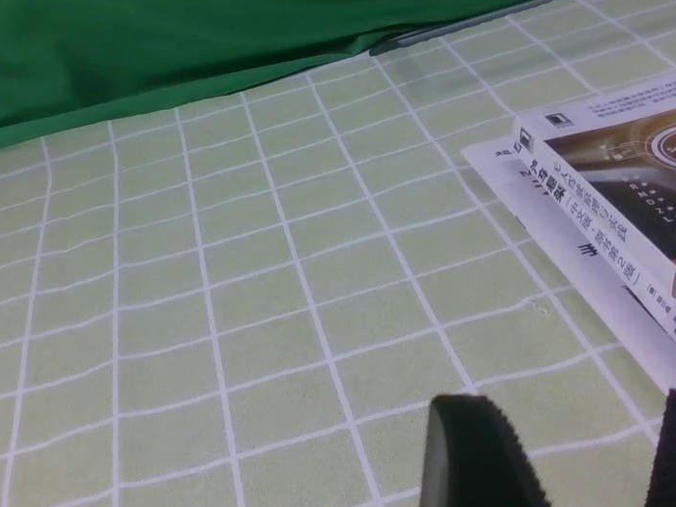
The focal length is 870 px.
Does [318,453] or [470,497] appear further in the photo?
[318,453]

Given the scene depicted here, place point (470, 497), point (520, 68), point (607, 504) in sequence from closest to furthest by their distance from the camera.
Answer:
point (470, 497) → point (607, 504) → point (520, 68)

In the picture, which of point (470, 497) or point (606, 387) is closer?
point (470, 497)

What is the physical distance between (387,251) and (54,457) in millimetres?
175

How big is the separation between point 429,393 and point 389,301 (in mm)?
78

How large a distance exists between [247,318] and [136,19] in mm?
294

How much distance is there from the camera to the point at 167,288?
42.7cm

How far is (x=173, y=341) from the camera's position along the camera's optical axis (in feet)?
1.286

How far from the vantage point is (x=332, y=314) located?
0.385 m

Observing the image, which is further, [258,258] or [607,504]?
[258,258]

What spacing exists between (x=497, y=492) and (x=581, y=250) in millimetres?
306

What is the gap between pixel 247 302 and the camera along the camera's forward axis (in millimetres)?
404

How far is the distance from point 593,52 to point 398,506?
1.119 ft

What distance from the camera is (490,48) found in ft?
1.886

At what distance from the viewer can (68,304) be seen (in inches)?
17.04

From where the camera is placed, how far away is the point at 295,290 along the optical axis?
0.405 m

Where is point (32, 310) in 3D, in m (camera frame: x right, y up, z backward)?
(-0.157, -0.029, -0.436)

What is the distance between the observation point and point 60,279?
0.454 meters

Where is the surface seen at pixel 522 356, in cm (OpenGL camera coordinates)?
(6.9, -3.9, -34.1)

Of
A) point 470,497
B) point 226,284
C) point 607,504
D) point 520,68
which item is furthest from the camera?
point 520,68

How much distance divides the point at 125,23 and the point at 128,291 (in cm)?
24.7

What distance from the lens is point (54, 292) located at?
44.5 centimetres

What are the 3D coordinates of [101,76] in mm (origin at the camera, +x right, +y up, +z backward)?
(-171, 129, -619)
